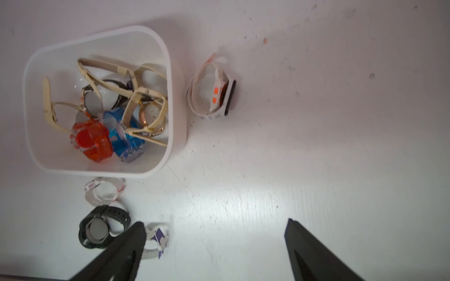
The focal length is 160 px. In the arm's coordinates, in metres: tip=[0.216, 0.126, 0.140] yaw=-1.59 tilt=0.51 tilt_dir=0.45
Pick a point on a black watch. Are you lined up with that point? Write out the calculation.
Black watch: pixel (94, 236)
Where the gripper would land: (243, 178)
Error right in the picture ≈ -0.235 m
Error up in the picture ≈ -0.100 m
Picture right, in the arm's axes = (cos(yaw), sin(yaw)) = (cos(-1.59), sin(-1.59)) = (-0.019, -1.000)
Picture up, in the arm's axes = (-sin(yaw), cos(yaw)) = (1.000, -0.019)
Move = error right * picture right + error up * picture up = -0.235 * (-0.019, -1.000) + (-0.100) * (1.000, -0.019) = (-0.096, 0.237) m
New position = tip + move = (0.216, 0.126) + (-0.096, 0.237) = (0.120, 0.363) m
Length of the move = sqrt((-0.096)^2 + 0.237^2) = 0.256 m
Lined up (within 0.02 m)? 0.256 >= 0.02, so no
